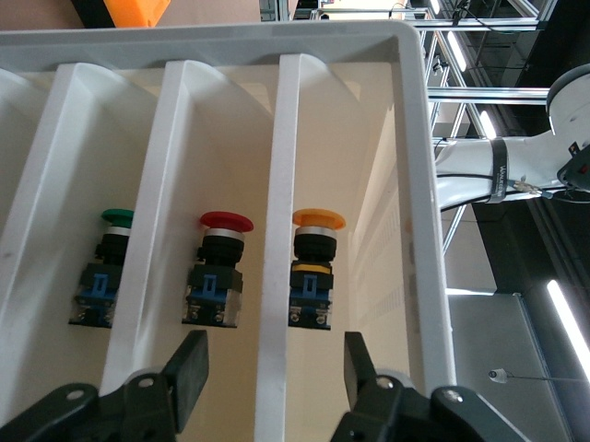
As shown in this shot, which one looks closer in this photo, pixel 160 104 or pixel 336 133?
pixel 160 104

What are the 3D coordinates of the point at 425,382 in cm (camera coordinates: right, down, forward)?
(4.9, 6.0, 13.6)

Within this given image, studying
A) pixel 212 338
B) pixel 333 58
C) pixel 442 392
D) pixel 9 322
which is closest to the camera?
pixel 442 392

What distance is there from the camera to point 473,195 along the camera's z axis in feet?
1.79

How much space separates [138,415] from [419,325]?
0.10 metres

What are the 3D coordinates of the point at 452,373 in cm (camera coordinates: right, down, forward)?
(5.9, 5.6, 13.5)

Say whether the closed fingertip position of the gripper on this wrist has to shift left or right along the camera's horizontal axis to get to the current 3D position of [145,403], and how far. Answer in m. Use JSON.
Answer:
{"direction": "left", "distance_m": 0.034}

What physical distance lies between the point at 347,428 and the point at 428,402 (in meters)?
0.04

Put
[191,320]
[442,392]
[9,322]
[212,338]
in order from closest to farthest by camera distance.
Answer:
[442,392]
[9,322]
[191,320]
[212,338]

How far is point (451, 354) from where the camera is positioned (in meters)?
0.14

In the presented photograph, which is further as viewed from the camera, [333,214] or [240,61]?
[333,214]

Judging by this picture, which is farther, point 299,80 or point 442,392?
point 299,80

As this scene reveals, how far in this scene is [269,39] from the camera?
0.20 meters

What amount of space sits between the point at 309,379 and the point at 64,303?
283 mm

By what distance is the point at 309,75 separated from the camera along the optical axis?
213mm

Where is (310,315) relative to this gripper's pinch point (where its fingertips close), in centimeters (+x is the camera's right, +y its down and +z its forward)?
(1.8, -0.7, 5.5)

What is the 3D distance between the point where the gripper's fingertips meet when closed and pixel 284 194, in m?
0.08

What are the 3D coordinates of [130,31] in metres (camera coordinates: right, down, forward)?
(-0.098, -0.114, 0.208)

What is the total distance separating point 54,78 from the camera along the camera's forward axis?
0.21 meters

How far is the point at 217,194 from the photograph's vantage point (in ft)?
0.94

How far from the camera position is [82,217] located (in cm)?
22.8

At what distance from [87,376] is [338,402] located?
27.4 cm

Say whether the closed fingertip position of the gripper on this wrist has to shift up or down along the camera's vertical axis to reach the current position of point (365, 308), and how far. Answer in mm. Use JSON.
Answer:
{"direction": "down", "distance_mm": 25}

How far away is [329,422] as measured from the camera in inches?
15.66

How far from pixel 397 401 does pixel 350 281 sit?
1.150ft

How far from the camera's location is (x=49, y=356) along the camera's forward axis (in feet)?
0.67

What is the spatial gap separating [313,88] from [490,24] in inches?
72.15
